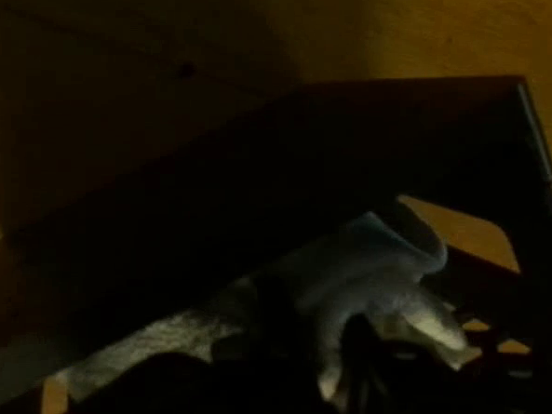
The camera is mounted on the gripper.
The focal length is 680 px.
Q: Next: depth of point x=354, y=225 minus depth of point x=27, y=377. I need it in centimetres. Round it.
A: 3
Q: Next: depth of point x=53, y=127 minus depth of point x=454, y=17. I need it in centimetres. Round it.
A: -4
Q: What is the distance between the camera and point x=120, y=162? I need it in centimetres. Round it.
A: 26
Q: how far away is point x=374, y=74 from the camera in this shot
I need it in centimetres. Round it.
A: 28
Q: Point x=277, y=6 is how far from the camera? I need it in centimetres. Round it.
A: 26
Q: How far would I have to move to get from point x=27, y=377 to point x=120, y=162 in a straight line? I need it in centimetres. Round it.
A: 13
